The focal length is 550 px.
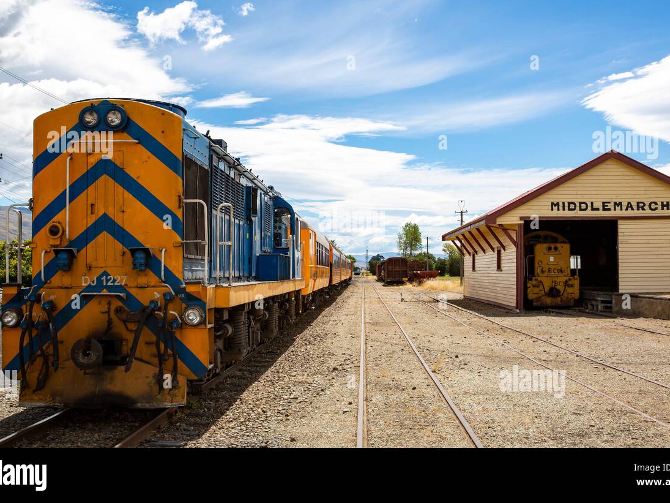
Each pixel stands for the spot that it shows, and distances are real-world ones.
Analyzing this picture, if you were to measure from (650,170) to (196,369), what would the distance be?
62.5ft

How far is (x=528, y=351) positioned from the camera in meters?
10.5

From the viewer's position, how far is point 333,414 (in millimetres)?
6030

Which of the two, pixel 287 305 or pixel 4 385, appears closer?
pixel 4 385

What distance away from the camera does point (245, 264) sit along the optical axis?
9.30 meters

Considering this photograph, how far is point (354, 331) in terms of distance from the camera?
14061 mm

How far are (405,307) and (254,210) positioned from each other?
13626 millimetres

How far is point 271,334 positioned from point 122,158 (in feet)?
17.1

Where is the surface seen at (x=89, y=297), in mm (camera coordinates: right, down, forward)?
(-2506, 470, 5682)

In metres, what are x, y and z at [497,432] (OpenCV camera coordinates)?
(1.60, 1.77, 5.32)

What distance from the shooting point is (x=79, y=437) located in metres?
5.13

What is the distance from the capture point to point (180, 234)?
588 centimetres

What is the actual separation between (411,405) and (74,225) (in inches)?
167

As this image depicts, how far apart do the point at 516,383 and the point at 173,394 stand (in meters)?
4.66

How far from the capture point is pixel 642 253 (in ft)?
63.3

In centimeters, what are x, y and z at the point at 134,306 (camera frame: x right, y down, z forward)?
(-204, 56, 564)

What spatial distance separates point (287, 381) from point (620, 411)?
425cm

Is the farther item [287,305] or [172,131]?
[287,305]

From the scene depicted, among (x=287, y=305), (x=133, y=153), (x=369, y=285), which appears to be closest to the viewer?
(x=133, y=153)

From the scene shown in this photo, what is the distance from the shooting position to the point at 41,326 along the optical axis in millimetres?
5554

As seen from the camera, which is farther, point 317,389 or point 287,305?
point 287,305

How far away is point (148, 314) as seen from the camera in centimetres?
550

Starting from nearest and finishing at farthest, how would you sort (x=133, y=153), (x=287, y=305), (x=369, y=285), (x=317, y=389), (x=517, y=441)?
(x=517, y=441) → (x=133, y=153) → (x=317, y=389) → (x=287, y=305) → (x=369, y=285)
